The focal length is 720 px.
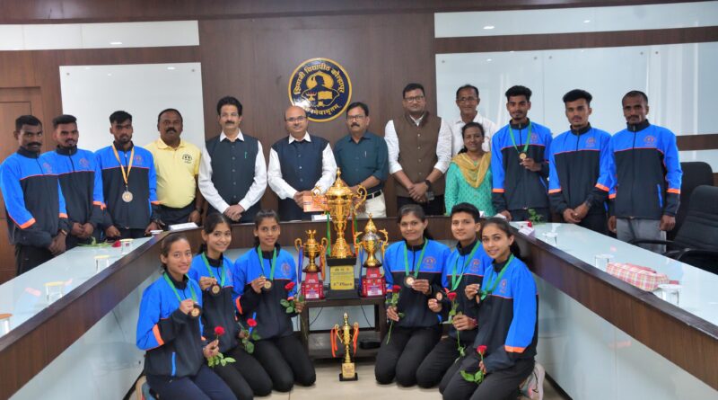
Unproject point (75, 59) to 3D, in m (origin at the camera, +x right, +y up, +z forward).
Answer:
(-2.62, 1.30, 6.68)

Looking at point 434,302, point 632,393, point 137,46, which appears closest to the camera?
point 632,393

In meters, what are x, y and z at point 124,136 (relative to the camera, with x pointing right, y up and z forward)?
(-1.78, 0.48, 5.46)

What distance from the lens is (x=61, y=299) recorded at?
297cm

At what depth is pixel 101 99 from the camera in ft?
22.1

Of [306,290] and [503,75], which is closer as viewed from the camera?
[306,290]

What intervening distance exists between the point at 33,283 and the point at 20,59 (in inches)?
156

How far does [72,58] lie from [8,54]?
1.86 feet

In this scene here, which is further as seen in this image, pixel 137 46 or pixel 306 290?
pixel 137 46

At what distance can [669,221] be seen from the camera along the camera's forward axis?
4.85 metres

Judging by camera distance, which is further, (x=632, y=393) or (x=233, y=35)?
(x=233, y=35)

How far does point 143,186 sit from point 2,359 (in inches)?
130

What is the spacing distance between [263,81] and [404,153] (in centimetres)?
168

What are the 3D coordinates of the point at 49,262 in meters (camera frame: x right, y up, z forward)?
(-1.76, -0.35, 4.11)

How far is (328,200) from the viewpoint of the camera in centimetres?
471

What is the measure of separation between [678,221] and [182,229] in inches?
149

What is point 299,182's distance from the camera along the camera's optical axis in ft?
19.0

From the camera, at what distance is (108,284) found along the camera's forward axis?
3492mm

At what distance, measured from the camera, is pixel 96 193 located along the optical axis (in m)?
5.21

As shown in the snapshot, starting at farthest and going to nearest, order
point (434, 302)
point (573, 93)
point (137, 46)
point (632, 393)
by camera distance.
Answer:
1. point (137, 46)
2. point (573, 93)
3. point (434, 302)
4. point (632, 393)

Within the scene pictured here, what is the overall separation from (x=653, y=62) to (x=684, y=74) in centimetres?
32

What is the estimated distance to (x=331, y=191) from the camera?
467 cm

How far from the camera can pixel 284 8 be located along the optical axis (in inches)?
264
